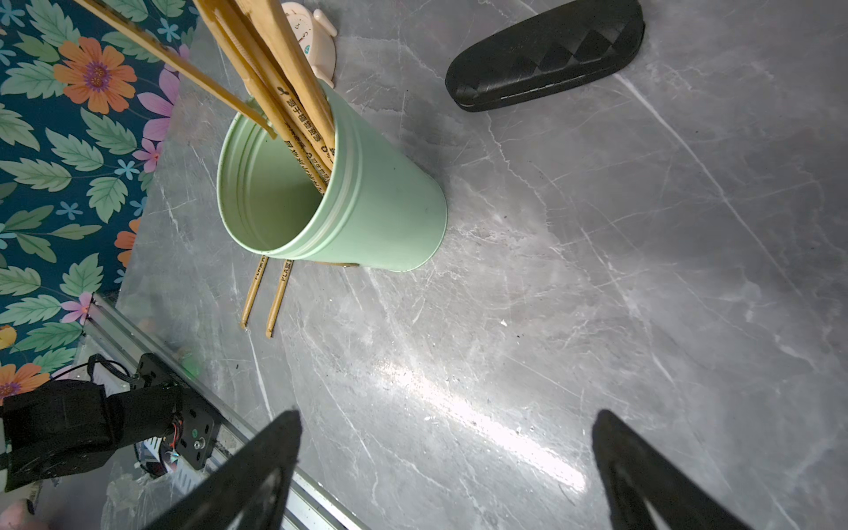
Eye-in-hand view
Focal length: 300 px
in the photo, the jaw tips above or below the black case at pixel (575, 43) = below
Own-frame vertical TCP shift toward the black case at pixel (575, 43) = up
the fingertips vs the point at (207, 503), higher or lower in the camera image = higher
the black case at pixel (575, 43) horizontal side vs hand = right
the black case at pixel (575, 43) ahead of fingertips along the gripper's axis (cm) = 21.9
